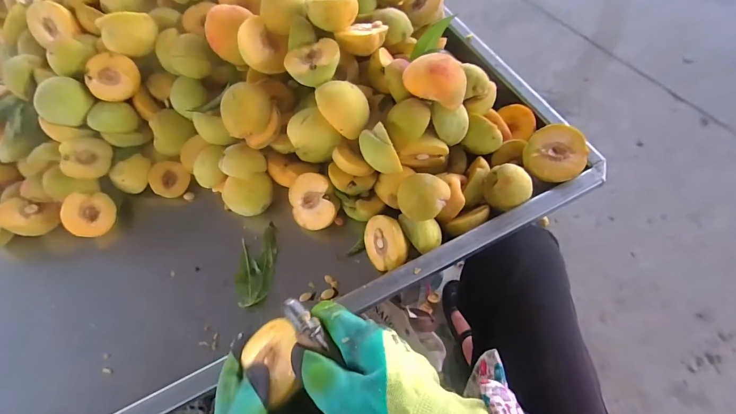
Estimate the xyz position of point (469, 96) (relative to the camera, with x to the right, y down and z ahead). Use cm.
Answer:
(12.1, -13.3, 43.1)

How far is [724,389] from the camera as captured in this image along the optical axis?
2.454 ft

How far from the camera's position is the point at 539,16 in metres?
1.233

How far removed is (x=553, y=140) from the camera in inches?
16.72

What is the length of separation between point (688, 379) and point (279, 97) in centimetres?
92.5

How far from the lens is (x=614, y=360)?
75.0 cm

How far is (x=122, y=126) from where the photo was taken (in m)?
0.490

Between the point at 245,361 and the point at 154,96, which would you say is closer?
the point at 245,361

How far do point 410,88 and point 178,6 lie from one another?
0.382 m

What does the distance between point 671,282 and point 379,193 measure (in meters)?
0.805

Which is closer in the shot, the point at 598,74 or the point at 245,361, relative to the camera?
the point at 245,361

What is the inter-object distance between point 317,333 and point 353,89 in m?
0.259

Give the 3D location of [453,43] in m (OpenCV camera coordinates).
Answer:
(0.133, -0.254, 0.560)

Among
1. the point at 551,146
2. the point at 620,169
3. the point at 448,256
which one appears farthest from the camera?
the point at 620,169

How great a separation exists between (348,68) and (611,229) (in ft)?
2.575

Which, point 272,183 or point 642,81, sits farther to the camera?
point 642,81

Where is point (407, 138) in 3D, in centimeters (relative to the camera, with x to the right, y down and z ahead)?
(4.3, -7.5, 39.3)

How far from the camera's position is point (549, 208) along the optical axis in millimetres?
401

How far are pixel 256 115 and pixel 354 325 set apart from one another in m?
0.276

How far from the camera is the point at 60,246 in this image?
19.39 inches

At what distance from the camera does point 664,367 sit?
735 millimetres

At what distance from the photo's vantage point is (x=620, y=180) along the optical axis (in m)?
0.983

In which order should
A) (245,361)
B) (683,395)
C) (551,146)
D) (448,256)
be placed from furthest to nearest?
(683,395) > (551,146) > (448,256) > (245,361)
